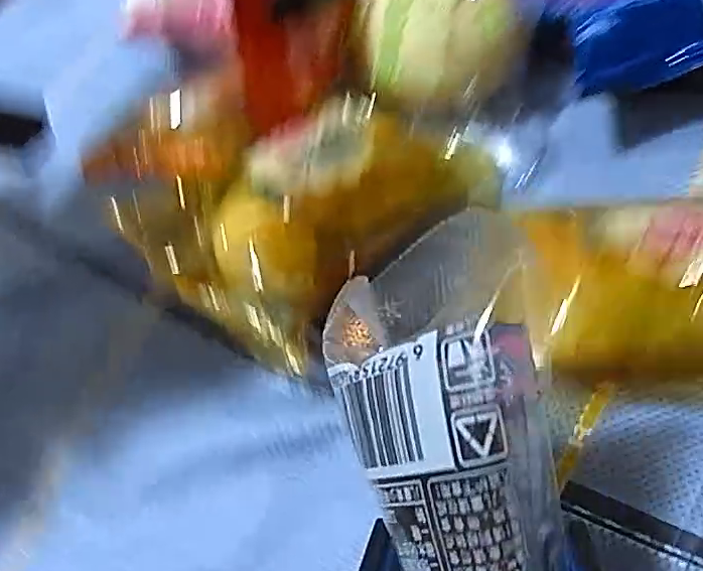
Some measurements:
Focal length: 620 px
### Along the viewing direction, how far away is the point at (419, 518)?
About 80mm

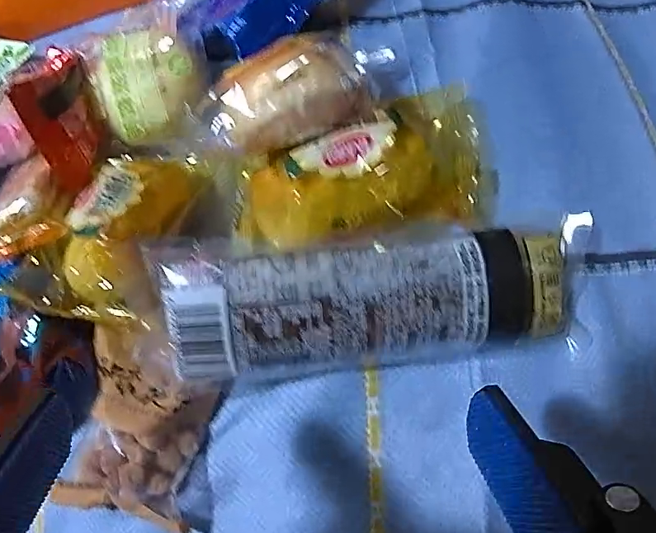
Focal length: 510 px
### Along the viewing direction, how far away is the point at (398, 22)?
About 267mm

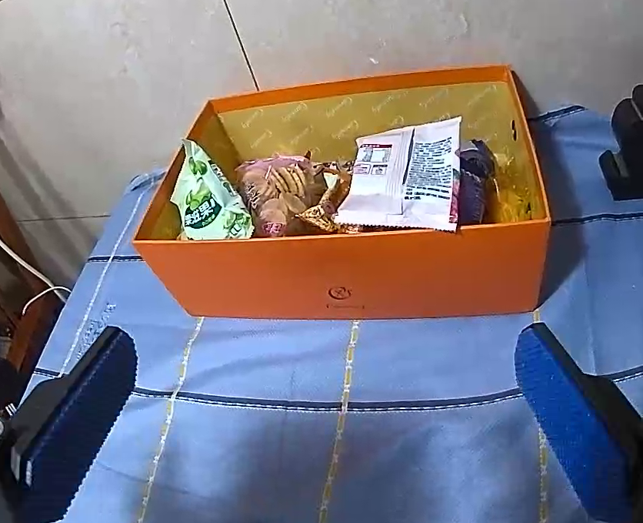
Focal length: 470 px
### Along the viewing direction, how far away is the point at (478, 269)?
About 337mm

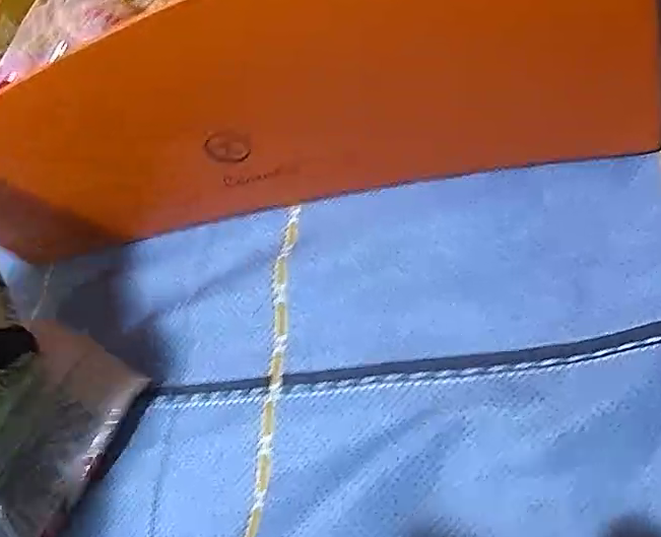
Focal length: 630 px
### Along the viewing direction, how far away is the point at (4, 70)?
About 227mm

